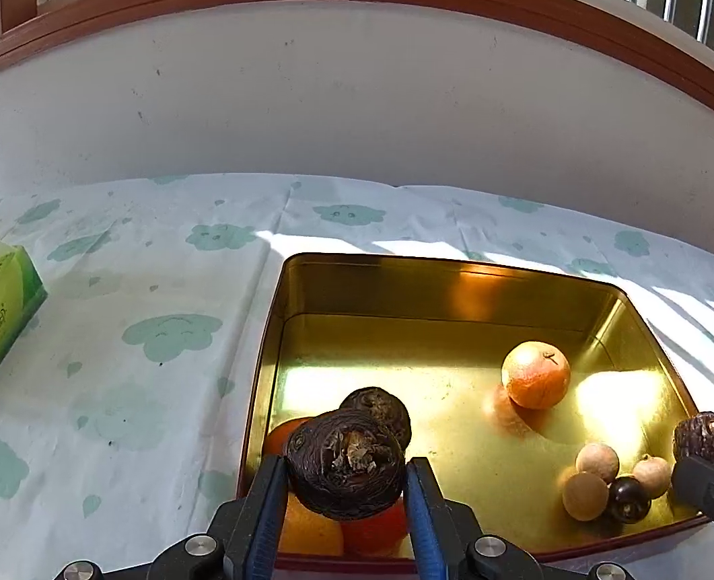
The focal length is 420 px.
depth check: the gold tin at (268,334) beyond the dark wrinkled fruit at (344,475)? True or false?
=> true
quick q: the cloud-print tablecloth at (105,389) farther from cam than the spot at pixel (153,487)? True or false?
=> true
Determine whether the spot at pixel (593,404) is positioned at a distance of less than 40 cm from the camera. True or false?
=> true
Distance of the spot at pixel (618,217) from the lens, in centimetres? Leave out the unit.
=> 59
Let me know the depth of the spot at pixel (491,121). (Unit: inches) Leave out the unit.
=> 21
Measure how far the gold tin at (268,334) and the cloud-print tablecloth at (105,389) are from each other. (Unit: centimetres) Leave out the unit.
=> 11
